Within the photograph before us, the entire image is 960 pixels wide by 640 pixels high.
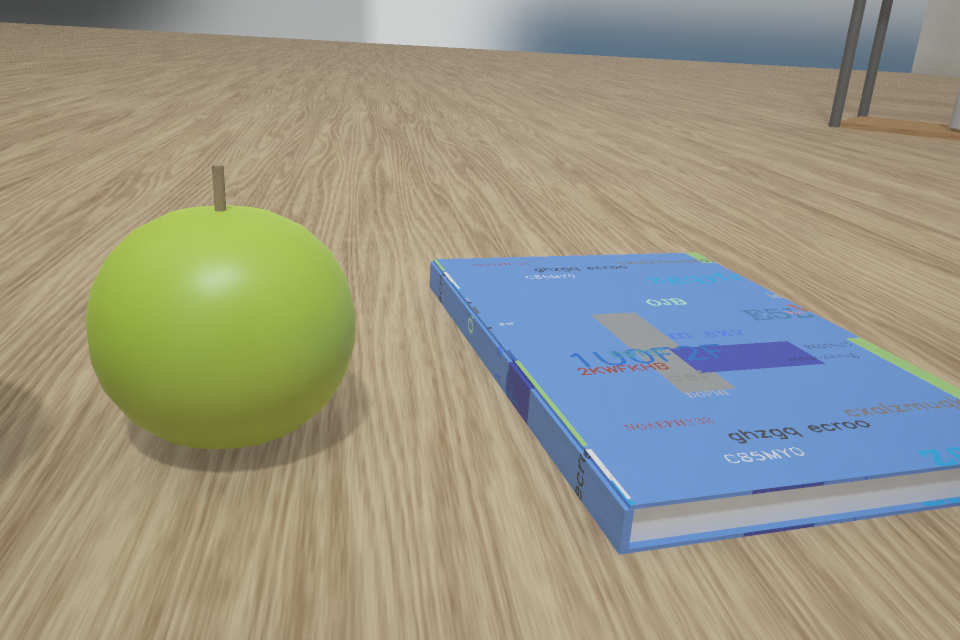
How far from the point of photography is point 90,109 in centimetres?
78.6

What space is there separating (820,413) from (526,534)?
0.086 m

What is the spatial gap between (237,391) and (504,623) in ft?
0.232

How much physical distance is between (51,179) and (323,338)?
1.228 ft

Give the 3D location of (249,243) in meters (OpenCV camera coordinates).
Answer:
(-0.049, -0.016, 0.166)

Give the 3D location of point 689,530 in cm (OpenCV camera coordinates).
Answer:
(4.4, 4.4, 16.2)

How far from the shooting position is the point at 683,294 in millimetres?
283

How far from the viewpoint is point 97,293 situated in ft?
0.544

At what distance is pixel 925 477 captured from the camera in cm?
17.7

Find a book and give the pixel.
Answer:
(702, 397)

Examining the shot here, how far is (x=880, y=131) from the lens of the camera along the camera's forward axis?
1031mm

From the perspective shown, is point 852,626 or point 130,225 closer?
point 852,626

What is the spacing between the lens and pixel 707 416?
191 millimetres

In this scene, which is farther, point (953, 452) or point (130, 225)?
point (130, 225)

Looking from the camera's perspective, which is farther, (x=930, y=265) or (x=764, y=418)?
(x=930, y=265)

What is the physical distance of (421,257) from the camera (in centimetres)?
35.0

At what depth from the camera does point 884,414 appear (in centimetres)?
19.8

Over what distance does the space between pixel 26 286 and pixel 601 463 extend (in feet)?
0.751
